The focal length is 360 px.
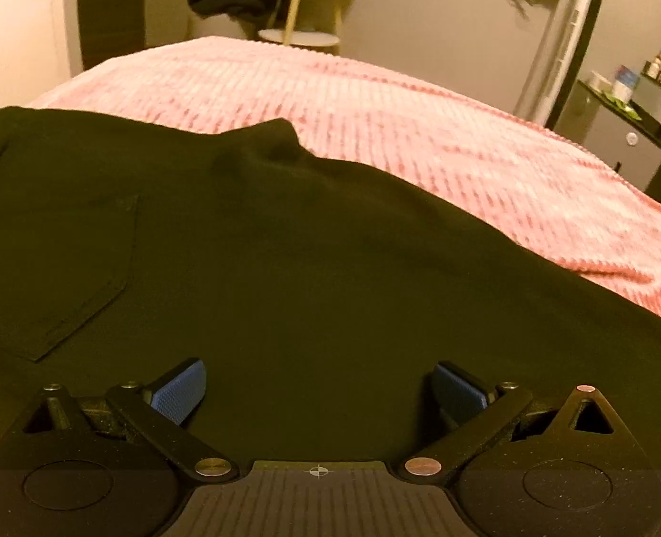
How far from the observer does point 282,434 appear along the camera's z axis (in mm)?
133

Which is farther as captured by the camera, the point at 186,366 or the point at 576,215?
the point at 576,215

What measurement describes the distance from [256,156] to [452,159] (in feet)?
0.604

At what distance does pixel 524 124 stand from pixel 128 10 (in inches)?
99.21

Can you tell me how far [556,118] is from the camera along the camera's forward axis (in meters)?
1.227

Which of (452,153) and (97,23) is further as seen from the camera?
(97,23)

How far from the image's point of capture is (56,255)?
15.3cm

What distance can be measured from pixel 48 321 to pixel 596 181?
0.562 meters

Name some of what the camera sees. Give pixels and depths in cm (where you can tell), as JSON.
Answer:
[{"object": "pink bedspread", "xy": [411, 115], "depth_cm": 35.8}, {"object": "stool", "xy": [299, 34]}]

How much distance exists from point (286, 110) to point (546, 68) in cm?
160.8

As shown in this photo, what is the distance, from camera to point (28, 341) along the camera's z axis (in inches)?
4.89

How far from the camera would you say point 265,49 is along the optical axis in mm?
456

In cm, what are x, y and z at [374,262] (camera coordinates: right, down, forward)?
(2.4, -0.4, 19.5)

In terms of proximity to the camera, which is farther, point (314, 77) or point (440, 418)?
point (314, 77)

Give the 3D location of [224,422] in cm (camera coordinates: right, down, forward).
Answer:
(-4.2, 6.2, 13.1)

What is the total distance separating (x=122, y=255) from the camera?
0.547 ft

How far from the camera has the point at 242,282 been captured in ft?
0.567

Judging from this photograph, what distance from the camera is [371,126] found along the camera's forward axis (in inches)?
12.76
